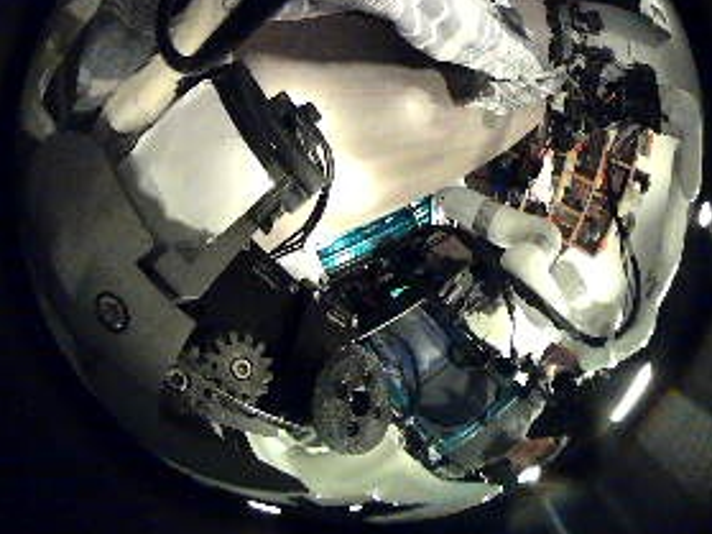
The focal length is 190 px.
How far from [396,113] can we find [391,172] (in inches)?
3.44

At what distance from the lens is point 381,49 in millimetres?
122

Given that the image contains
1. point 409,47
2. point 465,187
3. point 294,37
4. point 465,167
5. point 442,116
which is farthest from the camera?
point 465,187

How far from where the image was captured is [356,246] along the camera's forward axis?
45.8 cm

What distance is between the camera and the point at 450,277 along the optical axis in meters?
0.46

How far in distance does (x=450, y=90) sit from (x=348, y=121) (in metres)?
0.19

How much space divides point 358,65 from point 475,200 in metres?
0.40

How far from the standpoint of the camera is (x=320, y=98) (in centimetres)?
14.7

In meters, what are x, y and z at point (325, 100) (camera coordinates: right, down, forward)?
(-0.037, -0.170, 0.151)

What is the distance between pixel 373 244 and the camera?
48.1 cm

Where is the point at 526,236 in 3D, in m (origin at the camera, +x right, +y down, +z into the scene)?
(0.345, -0.023, 0.316)

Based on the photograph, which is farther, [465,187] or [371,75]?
[465,187]

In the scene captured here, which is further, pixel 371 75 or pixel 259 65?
pixel 371 75

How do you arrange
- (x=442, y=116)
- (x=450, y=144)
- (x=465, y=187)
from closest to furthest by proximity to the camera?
(x=442, y=116), (x=450, y=144), (x=465, y=187)

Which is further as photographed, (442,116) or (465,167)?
(465,167)

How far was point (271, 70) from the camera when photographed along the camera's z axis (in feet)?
0.36

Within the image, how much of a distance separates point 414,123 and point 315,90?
0.15 meters

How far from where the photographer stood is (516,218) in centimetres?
33.3

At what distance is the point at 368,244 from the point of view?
473mm

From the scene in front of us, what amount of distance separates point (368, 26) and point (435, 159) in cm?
23.4

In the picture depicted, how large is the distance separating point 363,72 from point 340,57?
0.112 ft

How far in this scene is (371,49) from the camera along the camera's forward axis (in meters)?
0.12

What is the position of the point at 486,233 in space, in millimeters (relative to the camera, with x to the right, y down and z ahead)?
(294, -50, 392)
